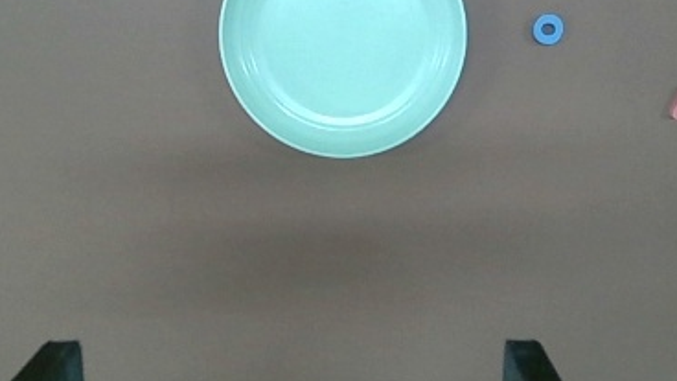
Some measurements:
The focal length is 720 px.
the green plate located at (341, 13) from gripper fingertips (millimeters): 435
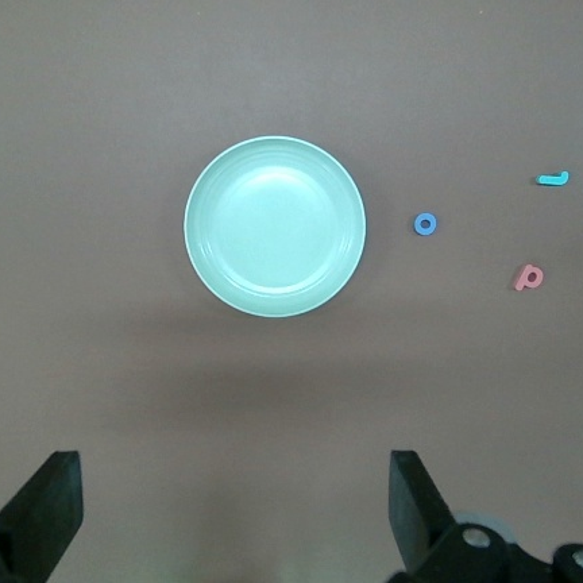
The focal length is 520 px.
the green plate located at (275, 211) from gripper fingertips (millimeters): 437
